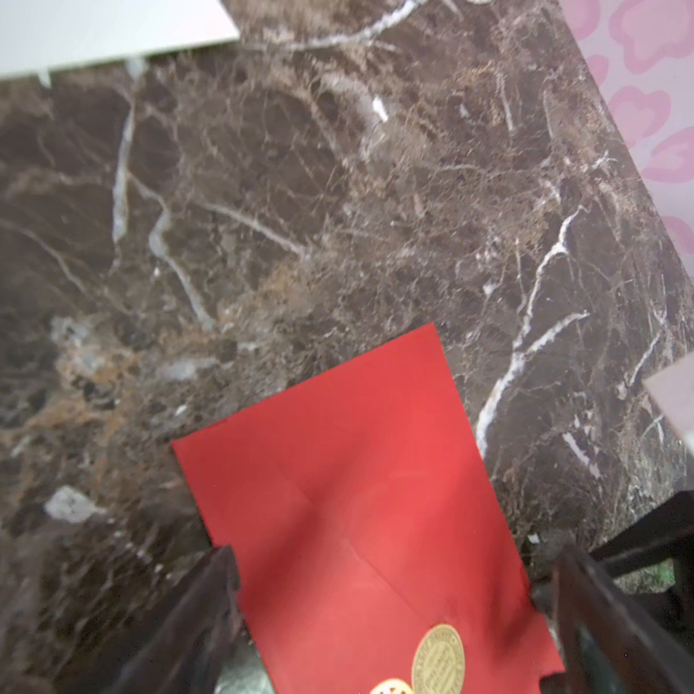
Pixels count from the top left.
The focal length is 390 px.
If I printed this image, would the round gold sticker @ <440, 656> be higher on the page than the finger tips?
No.
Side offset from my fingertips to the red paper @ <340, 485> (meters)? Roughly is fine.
Left: 0.02 meters.
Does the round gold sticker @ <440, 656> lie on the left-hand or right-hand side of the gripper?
Right.
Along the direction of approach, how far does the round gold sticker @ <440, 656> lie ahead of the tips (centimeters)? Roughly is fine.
2 centimeters.
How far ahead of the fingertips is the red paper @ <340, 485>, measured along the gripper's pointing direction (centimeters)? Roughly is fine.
4 centimeters.
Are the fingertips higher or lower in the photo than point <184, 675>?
Higher.
